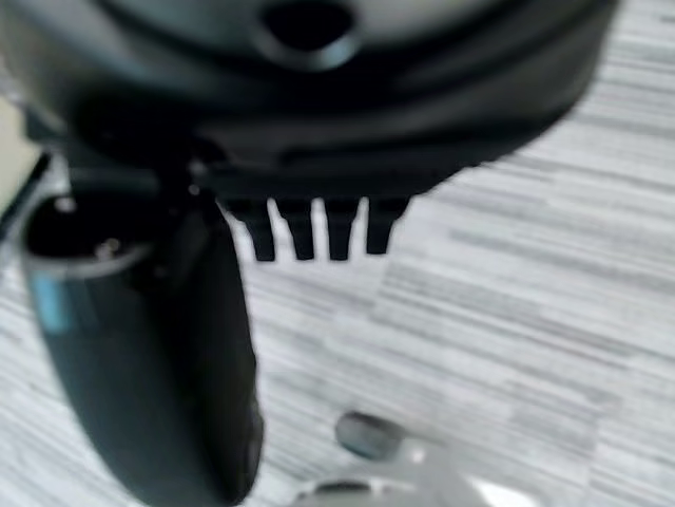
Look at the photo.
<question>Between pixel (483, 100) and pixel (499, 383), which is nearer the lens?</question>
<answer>Pixel (483, 100).</answer>
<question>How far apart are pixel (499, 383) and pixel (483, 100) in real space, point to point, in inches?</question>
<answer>~22.2 in.</answer>
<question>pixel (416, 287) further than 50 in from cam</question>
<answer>No.</answer>
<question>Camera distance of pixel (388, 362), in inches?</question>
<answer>~22.0 in.</answer>
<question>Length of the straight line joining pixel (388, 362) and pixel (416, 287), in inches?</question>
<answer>~5.6 in.</answer>
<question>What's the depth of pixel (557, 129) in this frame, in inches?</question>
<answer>~24.1 in.</answer>
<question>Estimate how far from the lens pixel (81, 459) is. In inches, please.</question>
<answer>~24.3 in.</answer>
